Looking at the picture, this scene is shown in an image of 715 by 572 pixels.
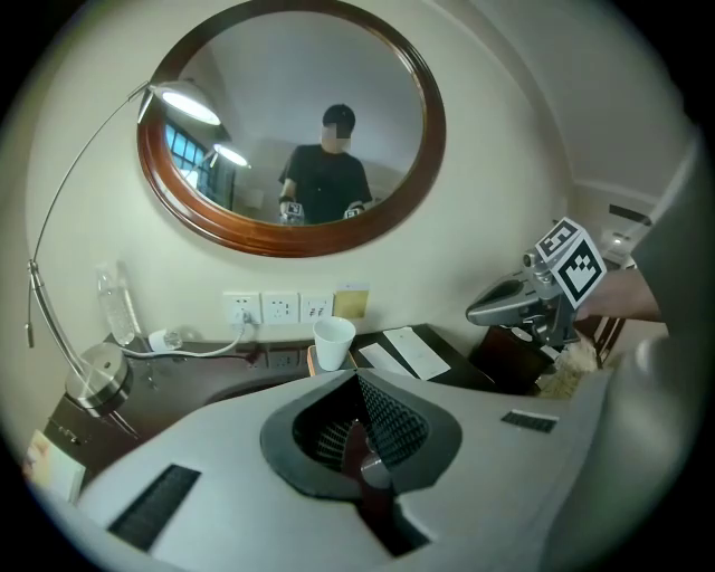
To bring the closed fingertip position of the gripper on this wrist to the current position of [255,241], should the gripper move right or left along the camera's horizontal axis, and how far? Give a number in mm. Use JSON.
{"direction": "left", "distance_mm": 213}

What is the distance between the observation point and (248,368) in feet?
1.355

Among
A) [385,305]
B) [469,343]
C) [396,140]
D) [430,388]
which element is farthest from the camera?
[469,343]

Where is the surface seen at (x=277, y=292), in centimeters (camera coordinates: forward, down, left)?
(39.7, 2.4, 18.8)

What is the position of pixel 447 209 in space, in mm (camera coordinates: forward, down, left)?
(495, -245, -314)

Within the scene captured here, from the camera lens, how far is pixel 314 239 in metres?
0.363

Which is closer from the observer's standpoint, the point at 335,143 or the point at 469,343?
the point at 335,143

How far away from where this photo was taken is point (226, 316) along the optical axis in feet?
1.197

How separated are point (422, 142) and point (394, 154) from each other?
0.112 m

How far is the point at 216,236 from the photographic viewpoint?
282mm

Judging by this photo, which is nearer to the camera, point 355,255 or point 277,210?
point 277,210

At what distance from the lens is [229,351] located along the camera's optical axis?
0.362 m

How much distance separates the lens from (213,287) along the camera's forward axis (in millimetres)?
335

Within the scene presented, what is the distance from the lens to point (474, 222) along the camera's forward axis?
1.854ft

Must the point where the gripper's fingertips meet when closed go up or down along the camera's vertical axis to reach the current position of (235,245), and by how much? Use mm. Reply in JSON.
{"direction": "up", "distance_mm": 131}

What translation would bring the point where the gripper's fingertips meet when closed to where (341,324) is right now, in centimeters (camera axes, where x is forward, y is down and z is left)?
(25.1, 3.9, 3.5)

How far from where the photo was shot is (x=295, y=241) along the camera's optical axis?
1.149ft

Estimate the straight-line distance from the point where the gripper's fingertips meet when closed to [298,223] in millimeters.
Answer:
323

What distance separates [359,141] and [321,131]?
3.59 inches

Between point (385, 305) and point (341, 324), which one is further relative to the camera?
point (385, 305)

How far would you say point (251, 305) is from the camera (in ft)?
1.243

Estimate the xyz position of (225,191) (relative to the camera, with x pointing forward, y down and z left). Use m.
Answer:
(0.272, -0.187, 0.264)

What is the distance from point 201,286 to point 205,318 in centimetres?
9.1

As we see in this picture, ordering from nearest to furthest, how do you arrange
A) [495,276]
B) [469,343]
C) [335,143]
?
[335,143]
[495,276]
[469,343]

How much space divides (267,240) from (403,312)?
0.483 m

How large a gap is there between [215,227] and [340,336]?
35.3cm

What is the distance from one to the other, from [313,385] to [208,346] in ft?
1.483
